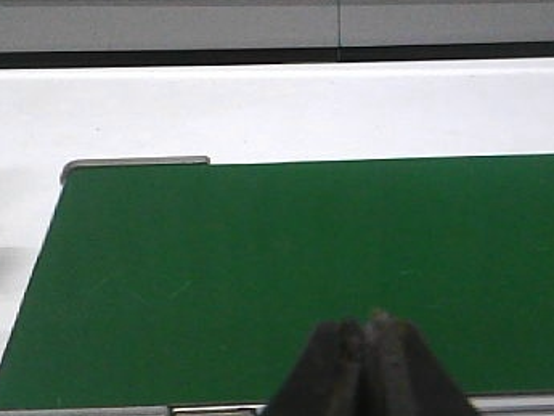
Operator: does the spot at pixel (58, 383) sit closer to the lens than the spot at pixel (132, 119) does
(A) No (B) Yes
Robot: B
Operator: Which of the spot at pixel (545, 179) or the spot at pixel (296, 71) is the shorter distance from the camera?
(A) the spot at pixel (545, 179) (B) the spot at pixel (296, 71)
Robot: A
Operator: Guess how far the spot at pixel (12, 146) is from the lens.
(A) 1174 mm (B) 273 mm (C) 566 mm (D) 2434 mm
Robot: C
